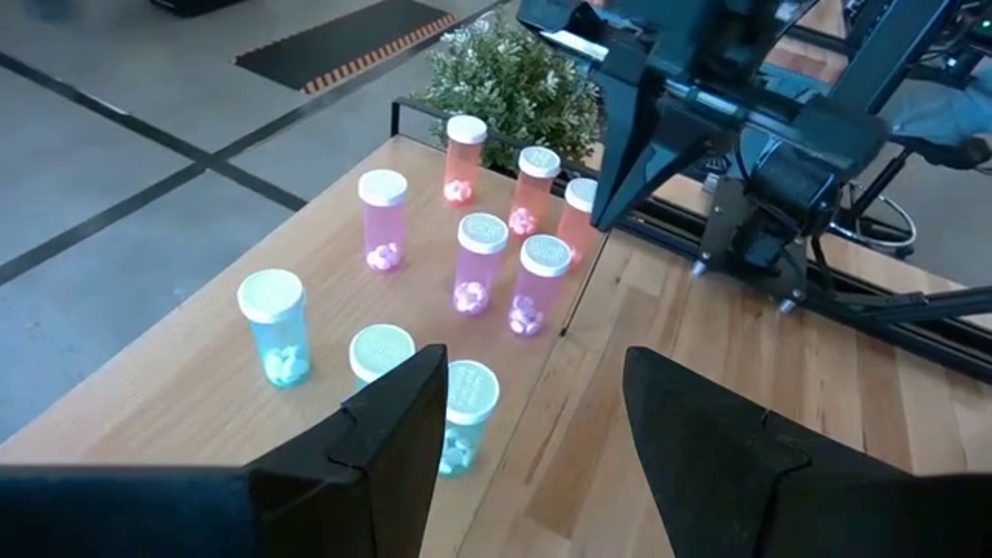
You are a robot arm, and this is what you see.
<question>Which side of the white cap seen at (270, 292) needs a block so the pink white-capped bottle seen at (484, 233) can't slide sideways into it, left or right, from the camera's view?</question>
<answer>right</answer>
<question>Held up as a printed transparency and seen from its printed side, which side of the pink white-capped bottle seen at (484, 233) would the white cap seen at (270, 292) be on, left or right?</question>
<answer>left</answer>
